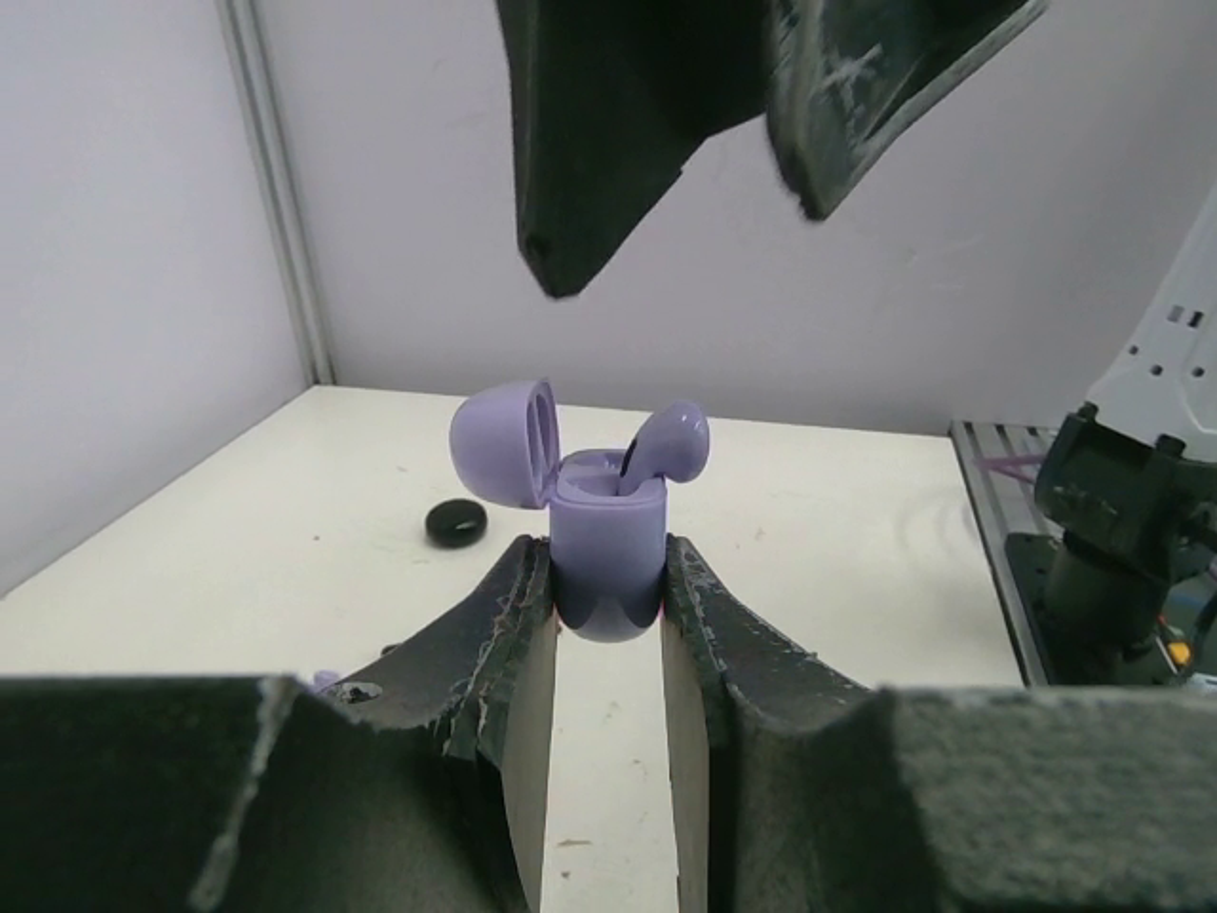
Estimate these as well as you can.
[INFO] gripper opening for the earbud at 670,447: 1.6 centimeters
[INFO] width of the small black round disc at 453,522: 4.6 centimeters
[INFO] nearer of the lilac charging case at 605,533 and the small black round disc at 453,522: the lilac charging case
